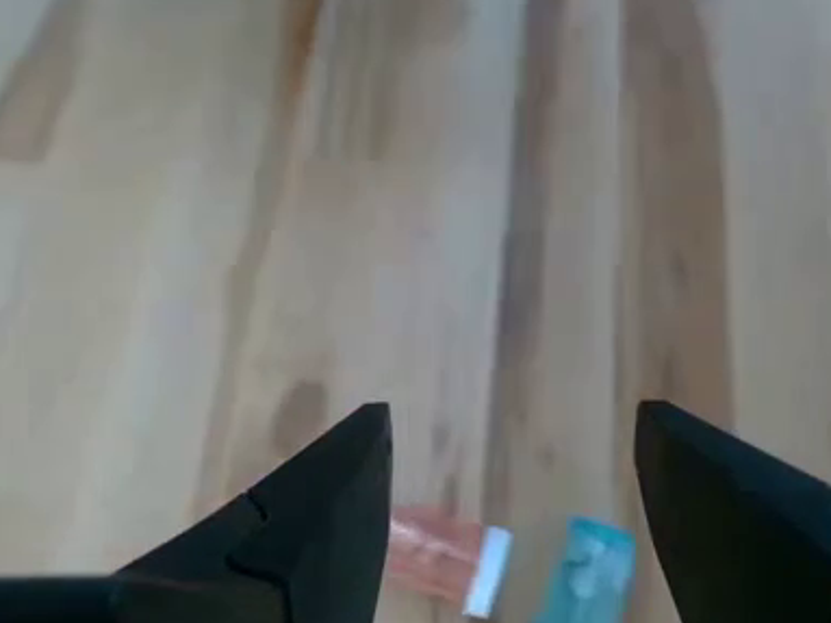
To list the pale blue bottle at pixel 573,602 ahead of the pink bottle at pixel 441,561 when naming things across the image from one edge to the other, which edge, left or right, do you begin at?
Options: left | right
right
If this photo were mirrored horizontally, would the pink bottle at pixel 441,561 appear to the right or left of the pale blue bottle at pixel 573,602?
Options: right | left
right
